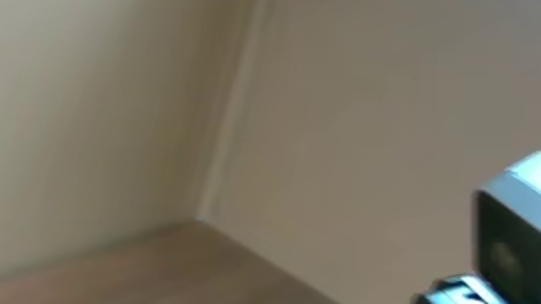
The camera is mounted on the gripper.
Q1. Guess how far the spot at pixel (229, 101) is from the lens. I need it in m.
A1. 0.996 m, roughly.

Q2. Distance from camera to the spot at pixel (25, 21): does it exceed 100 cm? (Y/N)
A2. N

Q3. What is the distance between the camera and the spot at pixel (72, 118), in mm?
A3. Around 737 mm.

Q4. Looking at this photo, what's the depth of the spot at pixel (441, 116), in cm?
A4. Estimated at 80.7 cm.

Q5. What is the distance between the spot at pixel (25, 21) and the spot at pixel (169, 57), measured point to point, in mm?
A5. Looks like 242 mm.

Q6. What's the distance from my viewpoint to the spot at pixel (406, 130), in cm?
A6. 83.5 cm from the camera.

